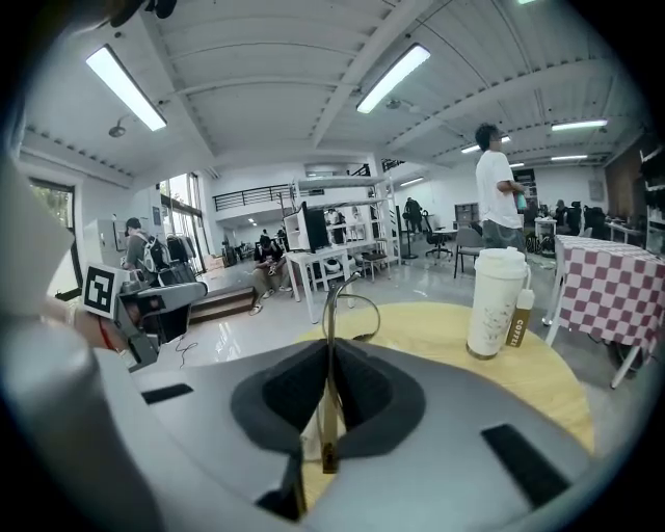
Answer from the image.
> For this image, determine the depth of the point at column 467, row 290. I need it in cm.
approx. 166.0 cm
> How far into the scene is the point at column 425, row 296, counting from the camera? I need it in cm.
approx. 180.2 cm
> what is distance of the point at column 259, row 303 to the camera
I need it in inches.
approx. 94.7 in
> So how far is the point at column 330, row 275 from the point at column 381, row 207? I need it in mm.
approx. 2025 mm
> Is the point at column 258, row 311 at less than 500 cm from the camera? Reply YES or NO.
YES
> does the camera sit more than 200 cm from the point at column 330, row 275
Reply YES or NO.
YES
